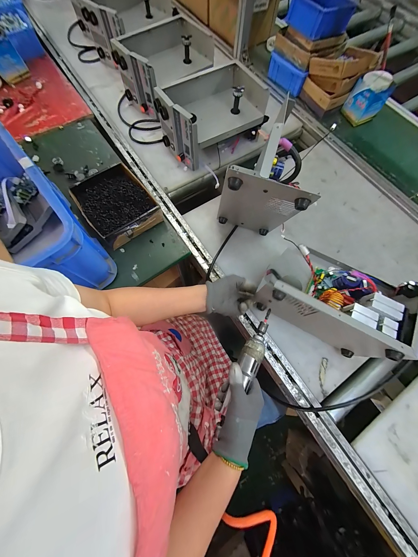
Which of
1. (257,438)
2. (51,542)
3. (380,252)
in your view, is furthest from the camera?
(257,438)

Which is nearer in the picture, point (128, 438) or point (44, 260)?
point (128, 438)

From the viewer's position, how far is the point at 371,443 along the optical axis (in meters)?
0.416

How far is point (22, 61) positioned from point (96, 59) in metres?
0.257

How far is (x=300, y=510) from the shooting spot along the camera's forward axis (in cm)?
61.0

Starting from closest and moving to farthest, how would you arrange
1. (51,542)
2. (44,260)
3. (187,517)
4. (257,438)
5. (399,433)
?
1. (51,542)
2. (187,517)
3. (44,260)
4. (399,433)
5. (257,438)

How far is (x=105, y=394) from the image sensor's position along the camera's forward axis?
20.5 cm

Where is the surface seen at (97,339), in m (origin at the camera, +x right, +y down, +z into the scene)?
(-0.126, 0.069, 0.221)

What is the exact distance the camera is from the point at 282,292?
1.195ft

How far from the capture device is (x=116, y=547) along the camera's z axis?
147mm

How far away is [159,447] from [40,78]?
46.51 inches

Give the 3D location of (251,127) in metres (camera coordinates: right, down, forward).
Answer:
(0.131, -0.471, 0.611)

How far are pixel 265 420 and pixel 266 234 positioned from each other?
1.727 ft

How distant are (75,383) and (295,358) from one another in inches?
17.66

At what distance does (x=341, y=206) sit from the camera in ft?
1.996

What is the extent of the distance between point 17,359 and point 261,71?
1235 mm

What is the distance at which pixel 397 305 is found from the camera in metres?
0.369

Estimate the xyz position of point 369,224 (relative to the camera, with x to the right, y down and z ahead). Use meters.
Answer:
(0.488, -0.164, 0.597)

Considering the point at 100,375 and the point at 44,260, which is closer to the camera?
the point at 100,375

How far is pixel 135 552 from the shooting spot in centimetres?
15.2

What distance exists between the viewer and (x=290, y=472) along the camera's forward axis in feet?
3.063

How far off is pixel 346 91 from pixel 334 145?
16.9 cm

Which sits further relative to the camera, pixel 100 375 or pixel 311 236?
pixel 311 236
